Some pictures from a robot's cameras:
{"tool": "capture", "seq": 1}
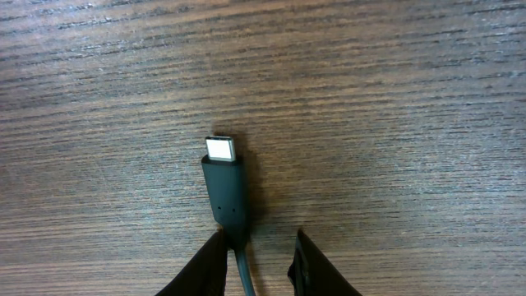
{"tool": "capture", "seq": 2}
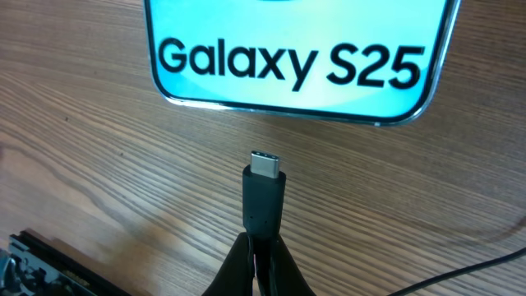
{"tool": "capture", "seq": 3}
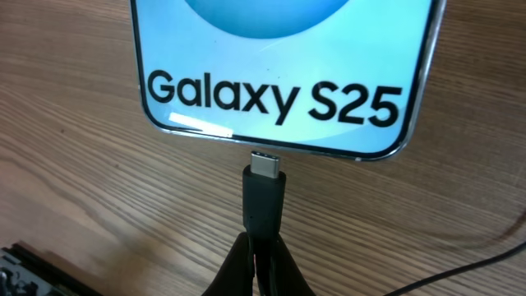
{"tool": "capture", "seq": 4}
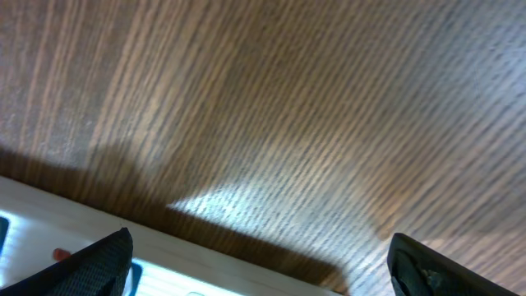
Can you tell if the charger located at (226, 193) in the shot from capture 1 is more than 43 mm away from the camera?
yes
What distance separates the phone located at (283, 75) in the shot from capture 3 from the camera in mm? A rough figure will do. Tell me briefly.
It's roughly 62 mm from the lens.
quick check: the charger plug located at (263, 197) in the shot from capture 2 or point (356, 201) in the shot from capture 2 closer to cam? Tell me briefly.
The charger plug located at (263, 197) in the shot from capture 2 is closest.
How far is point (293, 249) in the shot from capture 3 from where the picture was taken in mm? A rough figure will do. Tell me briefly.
Its depth is about 264 mm.
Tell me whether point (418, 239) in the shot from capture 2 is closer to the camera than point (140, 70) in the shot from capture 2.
yes
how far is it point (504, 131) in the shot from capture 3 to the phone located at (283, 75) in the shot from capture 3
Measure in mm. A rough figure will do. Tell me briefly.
Looks like 229 mm.
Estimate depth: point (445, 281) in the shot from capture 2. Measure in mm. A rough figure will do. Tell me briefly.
It's 222 mm away.
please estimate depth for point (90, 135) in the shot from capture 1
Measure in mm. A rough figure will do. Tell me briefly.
Estimated at 78 mm.
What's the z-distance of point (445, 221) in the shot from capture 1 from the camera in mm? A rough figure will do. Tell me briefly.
Approximately 87 mm.
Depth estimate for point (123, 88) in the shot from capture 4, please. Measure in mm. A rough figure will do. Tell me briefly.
Roughly 98 mm.
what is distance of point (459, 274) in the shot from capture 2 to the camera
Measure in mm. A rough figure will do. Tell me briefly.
Point (459, 274) in the shot from capture 2 sits about 218 mm away.
